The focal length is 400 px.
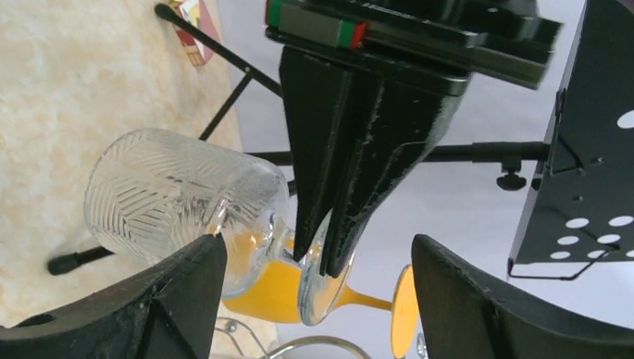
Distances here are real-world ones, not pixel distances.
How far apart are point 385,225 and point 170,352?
0.643 metres

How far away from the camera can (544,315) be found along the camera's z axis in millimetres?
76

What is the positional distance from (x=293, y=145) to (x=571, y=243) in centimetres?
47.4

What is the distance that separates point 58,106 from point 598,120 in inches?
19.08

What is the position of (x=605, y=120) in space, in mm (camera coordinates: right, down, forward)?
(223, -45, 302)

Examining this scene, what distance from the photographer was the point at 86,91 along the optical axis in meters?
0.431

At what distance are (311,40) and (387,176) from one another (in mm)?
47

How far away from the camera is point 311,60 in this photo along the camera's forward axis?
119mm

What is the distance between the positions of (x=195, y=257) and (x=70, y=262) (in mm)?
343

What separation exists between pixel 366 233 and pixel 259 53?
36.8cm

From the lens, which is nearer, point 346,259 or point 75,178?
point 346,259

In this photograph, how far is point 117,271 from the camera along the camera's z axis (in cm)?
46.6

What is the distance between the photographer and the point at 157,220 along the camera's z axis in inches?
6.21

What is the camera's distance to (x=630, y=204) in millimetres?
397

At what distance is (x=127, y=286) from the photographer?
94 millimetres

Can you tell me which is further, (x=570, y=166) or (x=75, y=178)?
(x=75, y=178)

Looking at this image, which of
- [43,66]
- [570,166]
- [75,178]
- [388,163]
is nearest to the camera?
[388,163]

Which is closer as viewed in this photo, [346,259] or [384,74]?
[384,74]

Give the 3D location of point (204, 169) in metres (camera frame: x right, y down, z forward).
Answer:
(-0.045, -0.004, 0.159)

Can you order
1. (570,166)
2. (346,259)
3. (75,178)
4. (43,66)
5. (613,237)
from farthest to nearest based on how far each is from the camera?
(613,237)
(75,178)
(43,66)
(570,166)
(346,259)

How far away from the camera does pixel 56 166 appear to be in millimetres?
398

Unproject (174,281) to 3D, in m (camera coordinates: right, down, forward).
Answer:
(-0.035, 0.025, 0.099)

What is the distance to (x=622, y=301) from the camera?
26.38 inches
